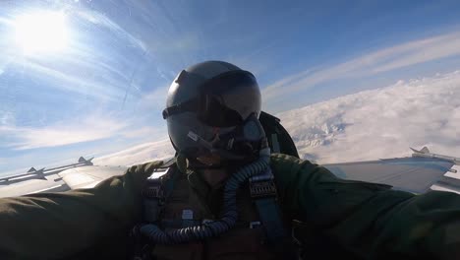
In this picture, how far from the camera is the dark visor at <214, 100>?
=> 76.6 centimetres
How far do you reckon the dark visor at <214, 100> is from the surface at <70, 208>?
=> 42.2 centimetres
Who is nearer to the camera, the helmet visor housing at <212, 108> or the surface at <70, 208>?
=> the surface at <70, 208>
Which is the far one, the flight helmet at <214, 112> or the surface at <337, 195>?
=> the flight helmet at <214, 112>
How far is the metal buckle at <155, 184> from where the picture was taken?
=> 74.4 centimetres
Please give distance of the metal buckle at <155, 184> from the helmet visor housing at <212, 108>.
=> 24.5 centimetres
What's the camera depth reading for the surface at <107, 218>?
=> 69.6 centimetres
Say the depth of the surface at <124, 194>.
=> 73.7 centimetres
